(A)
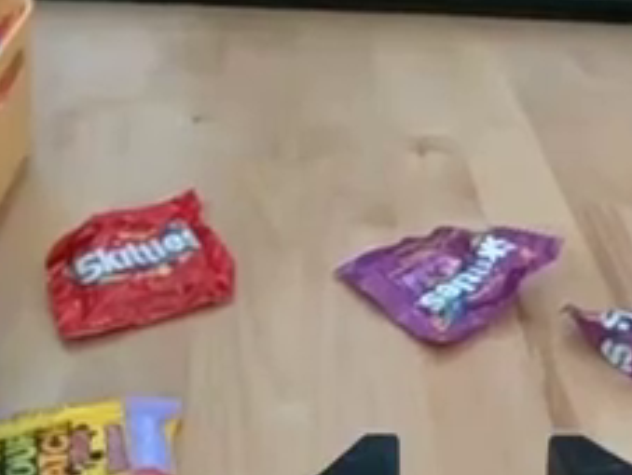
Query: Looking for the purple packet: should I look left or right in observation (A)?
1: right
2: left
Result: 1
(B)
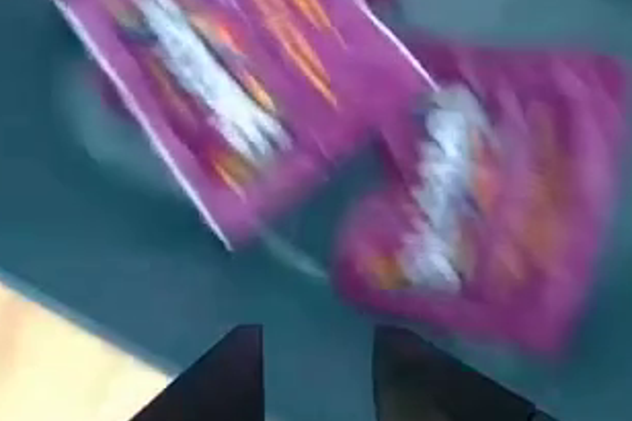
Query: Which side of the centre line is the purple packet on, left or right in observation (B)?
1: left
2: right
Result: 2
